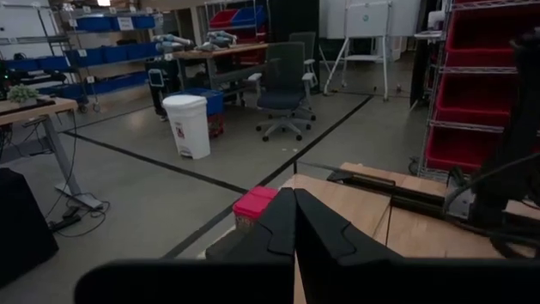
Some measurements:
Based on this photo, what's the distance between pixel (103, 155) and the red tin at (254, 205)?
~3.31 metres
Based on this photo, what's the distance between pixel (206, 21) and pixel (410, 201)?
~5.84 metres
Based on this photo, what's the distance between pixel (483, 59) and pixel (141, 200)?
~2.48 metres
Based on this photo, what's the distance between pixel (486, 74) and pixel (203, 69)?
~3.12 metres
what depth is the red tin at (254, 205) at
~0.36 metres
Report the depth value at pixel (103, 155).
~3.11 metres
Which of these two is further from the camera: pixel (206, 21), pixel (486, 74)?
Pixel (206, 21)
If I'm looking through this camera, how far away is pixel (141, 200)?
~2.23 metres
